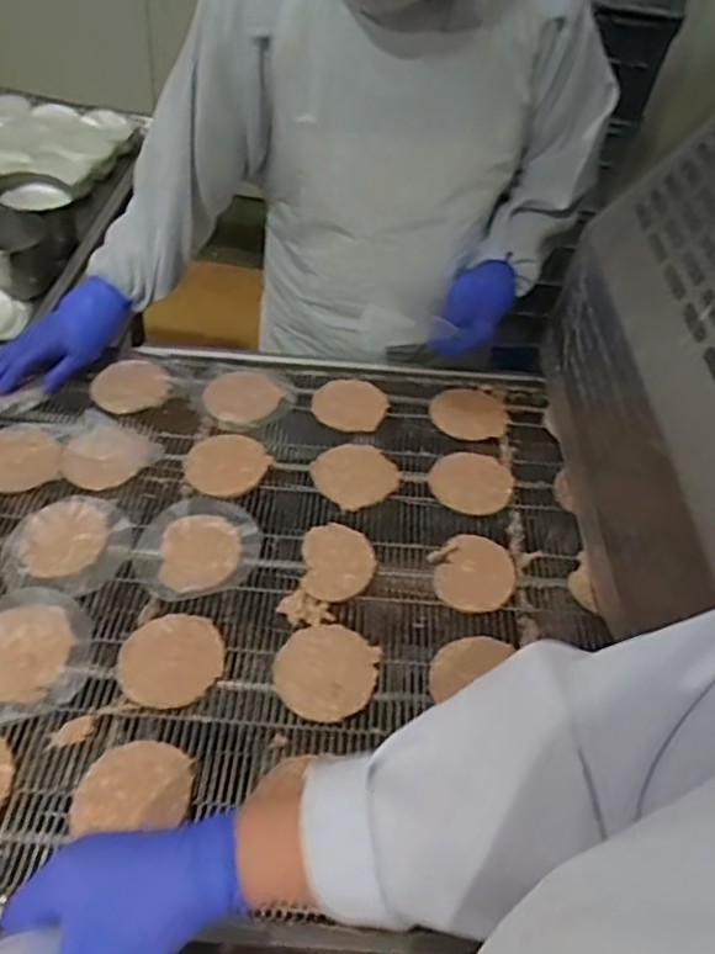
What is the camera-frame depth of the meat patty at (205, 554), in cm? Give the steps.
Edges: (160, 552), (242, 552)
True span parallel to the image plane ≈ 8.0 cm
Apparent span = 242 - 160 = 82 px
Focal length ≈ 710 px
Depth = focal length × true span / apparent span = 710 × 8.0 / 82 = 69.3 cm
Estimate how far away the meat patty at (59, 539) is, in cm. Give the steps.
Edges: (24, 539), (107, 539)
True span parallel to the image plane ≈ 8.2 cm
Apparent span = 107 - 24 = 83 px
Depth = focal length × true span / apparent span = 710 × 8.2 / 83 = 70.1 cm
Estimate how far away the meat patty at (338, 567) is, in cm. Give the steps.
Edges: (336, 523), (336, 603)
True span parallel to the image plane ≈ 7.8 cm
Apparent span = 603 - 523 = 80 px
Depth = focal length × true span / apparent span = 710 × 7.8 / 80 = 69.2 cm
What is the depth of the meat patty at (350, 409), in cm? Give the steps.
Edges: (311, 406), (388, 406)
True span parallel to the image plane ≈ 9.3 cm
Apparent span = 388 - 311 = 77 px
Depth = focal length × true span / apparent span = 710 × 9.3 / 77 = 85.8 cm
